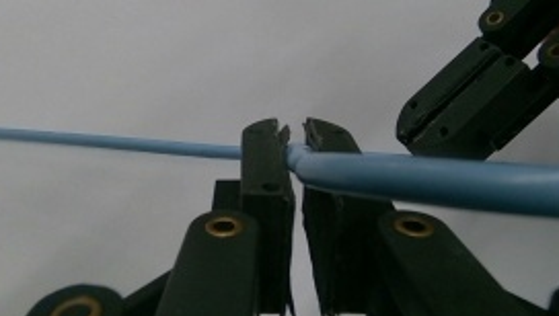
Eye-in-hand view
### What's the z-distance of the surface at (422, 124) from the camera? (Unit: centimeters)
About 14.4 centimeters from the camera.

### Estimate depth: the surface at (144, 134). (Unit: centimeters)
It's about 22.7 centimeters away.

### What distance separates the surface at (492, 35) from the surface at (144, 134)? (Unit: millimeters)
The distance is about 163 millimeters.

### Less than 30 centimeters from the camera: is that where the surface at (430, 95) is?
yes

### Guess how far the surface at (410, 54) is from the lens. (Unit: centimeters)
It's 29.9 centimeters away.

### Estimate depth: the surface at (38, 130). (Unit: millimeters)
Roughly 219 millimeters from the viewpoint.

